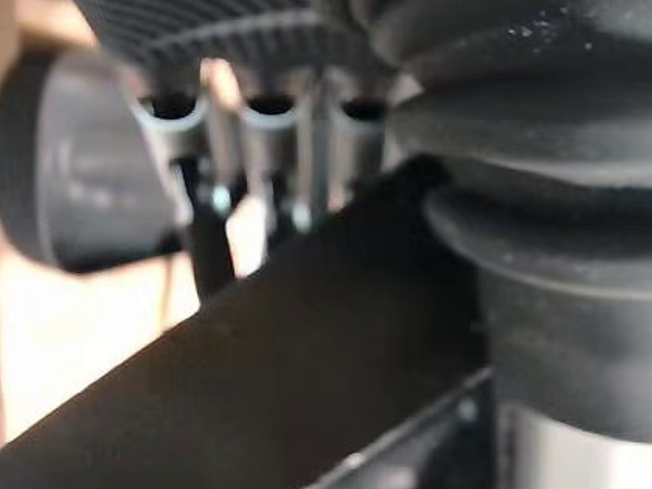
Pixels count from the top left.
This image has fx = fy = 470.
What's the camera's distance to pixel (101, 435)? around 0.066 metres
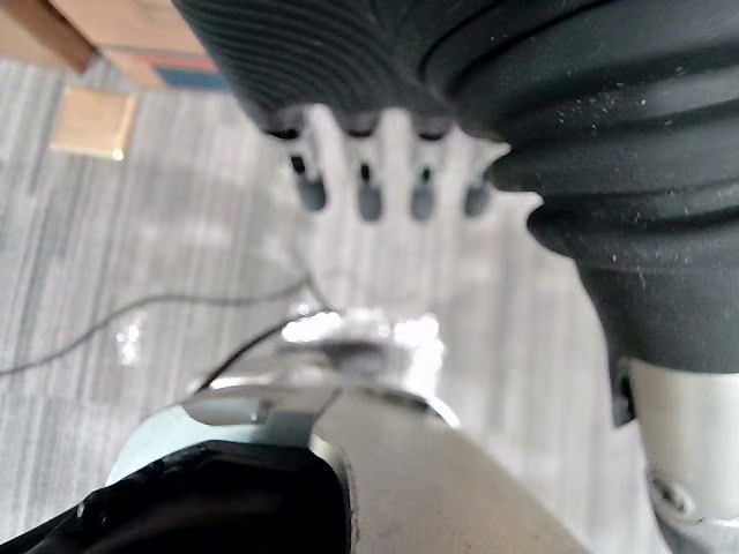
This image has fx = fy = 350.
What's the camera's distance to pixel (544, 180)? around 0.063 metres
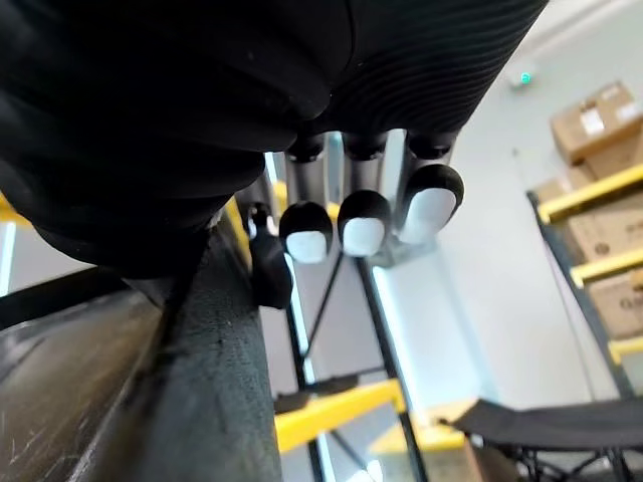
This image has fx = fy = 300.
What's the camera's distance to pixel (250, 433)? around 0.063 metres
